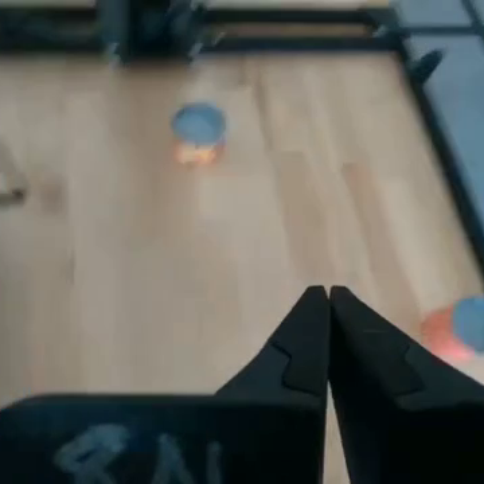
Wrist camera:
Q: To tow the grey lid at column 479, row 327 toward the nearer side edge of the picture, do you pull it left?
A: no
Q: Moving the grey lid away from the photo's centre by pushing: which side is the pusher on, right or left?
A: left
